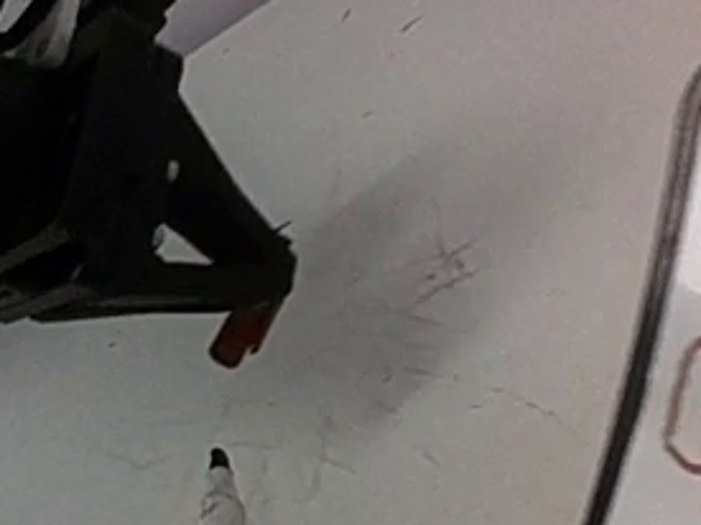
**Question:** delta depth the point at x=289, y=3 vs the point at x=409, y=77? In cm, please.
**Answer:** Around 13.6cm

**Question:** Give me the direct distance from the point at x=223, y=245 to the point at x=245, y=64. In cm, please.
**Answer:** Around 38.8cm

**Question:** Estimate depth: the point at x=546, y=11. In cm, please.
**Answer:** Around 58.5cm

**Question:** how far is the point at x=546, y=11 from the point at x=289, y=3 in real life
In cm, please.
**Answer:** Around 22.1cm

**Question:** Work out whether the point at x=679, y=263 or the point at x=223, y=245 is the more distant one.
**Answer:** The point at x=223, y=245

**Question:** Give me the depth of the point at x=424, y=200. In cm, please.
**Answer:** Around 47.4cm

**Question:** Tell me the distance between the camera and the point at x=245, y=64. In cm, please.
**Answer:** Around 64.2cm

